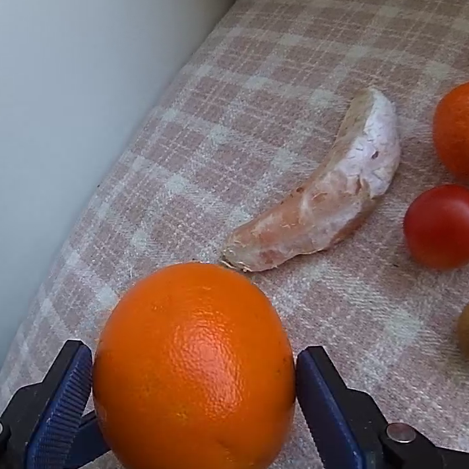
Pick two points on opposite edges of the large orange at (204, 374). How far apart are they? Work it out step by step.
Physical size ≈ 5.7 cm
Edges: (93, 392), (293, 361)
Size in pixels = √((293 - 93)² + (392 - 361)²) = 202 px
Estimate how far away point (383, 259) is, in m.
0.151
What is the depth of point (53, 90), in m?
0.251
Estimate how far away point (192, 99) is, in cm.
25.8
